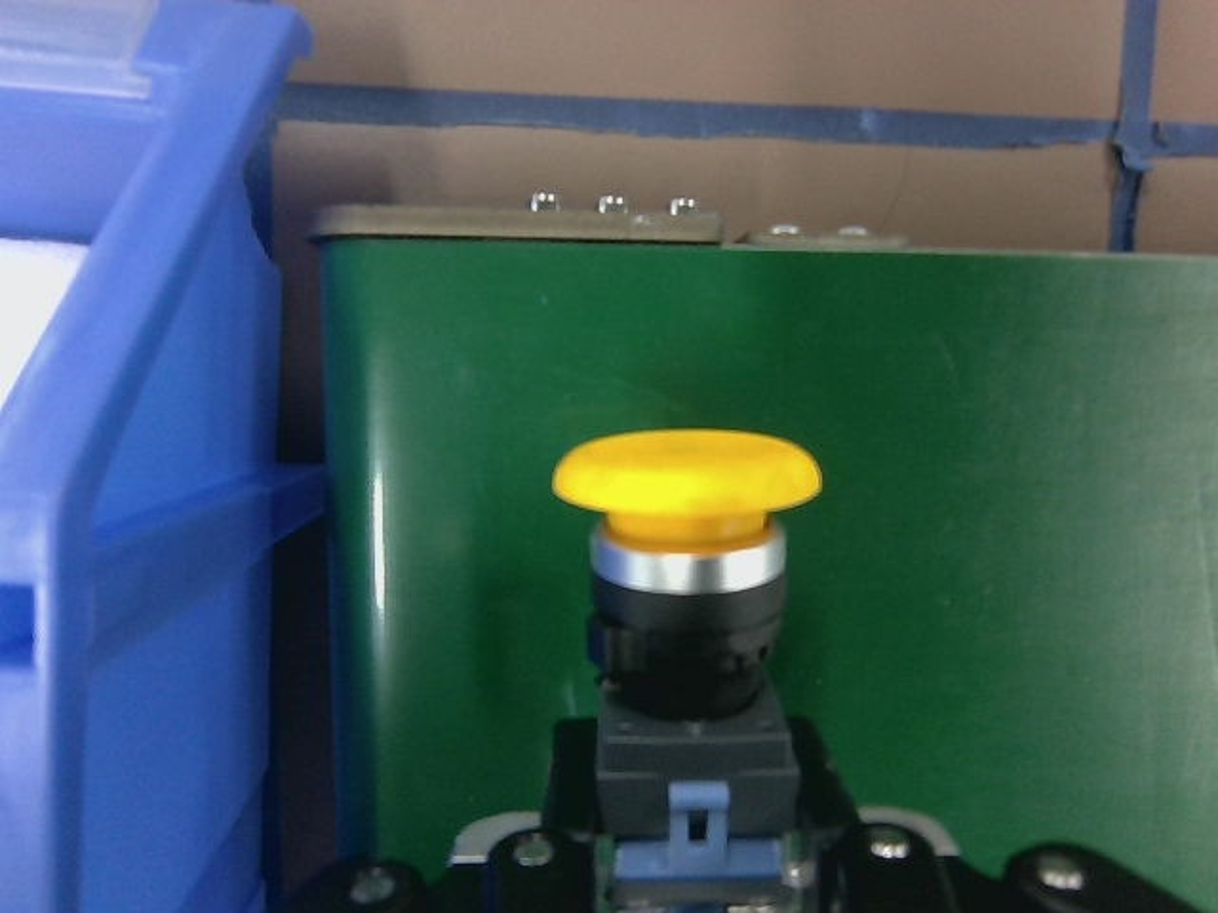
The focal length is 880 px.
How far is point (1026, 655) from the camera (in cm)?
18.9
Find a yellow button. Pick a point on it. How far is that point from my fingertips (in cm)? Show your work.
Where the fingertips would meet: at (682, 776), depth ~ 16.0 cm
Yellow button: at (691, 489), depth ~ 12.1 cm
Ahead = object depth - fingertip depth = 12.1 - 16.0 = -3.9 cm
Right of the fingertips ~ -0.2 cm
Down from the fingertips ~ -5.3 cm
Total distance = sqrt(ahead**2 + right**2 + down**2) = sqrt((-3.9)**2 + (-0.2)**2 + (-5.3)**2) = 6.6 cm
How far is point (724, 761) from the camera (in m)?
0.12
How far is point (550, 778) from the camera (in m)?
0.14
